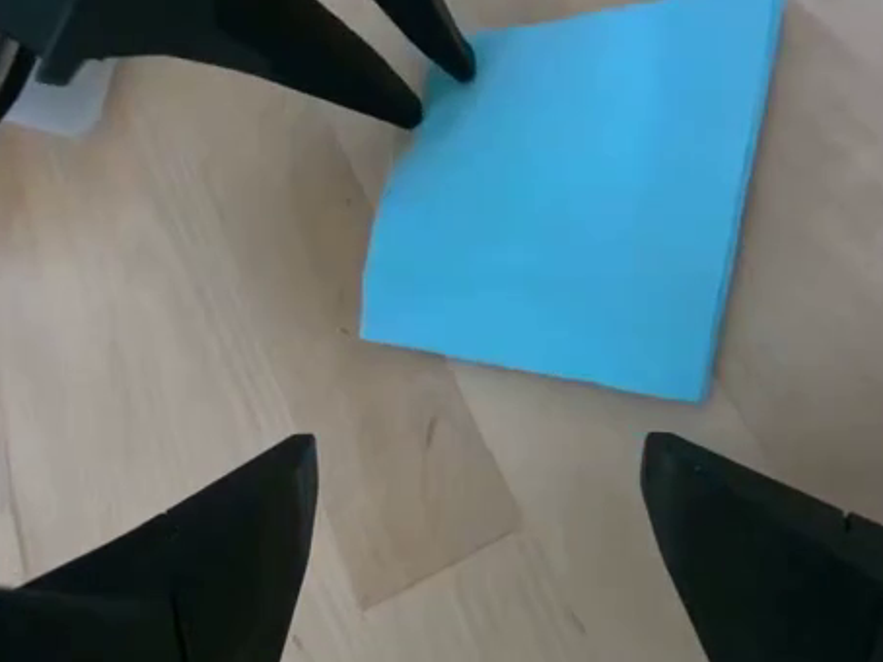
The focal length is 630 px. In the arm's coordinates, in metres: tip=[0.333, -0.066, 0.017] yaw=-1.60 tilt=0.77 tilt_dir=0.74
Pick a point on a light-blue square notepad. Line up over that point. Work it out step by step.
Light-blue square notepad: at (551, 259)
Spot straight below the gripper: (534, 457)
Gap right in the picture: about 0.007 m
Gap up in the picture: about 0.040 m
Picture right, in the arm's axes = (cos(yaw), sin(yaw)) = (cos(-1.60), sin(-1.60)) = (-0.029, -1.000)
Picture up, in the arm's axes = (-sin(yaw), cos(yaw)) = (1.000, -0.029)
Move = gap right * picture right + gap up * picture up = 0.007 * (-0.029, -1.000) + 0.040 * (1.000, -0.029) = (0.040, -0.008) m
New position = tip + move = (0.333, -0.066) + (0.040, -0.008) = (0.373, -0.074) m
Distance to move = sqrt(0.040^2 + (-0.008)^2) = 0.041 m
Lined up before the move (within 0.02 m)? 0.041 >= 0.02, so no
